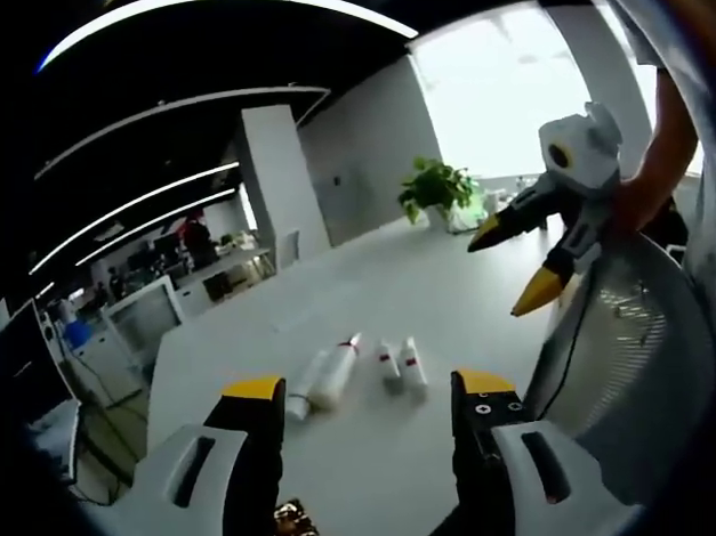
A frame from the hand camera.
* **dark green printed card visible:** no
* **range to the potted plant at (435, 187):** 40.5 inches
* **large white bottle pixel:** (334, 374)
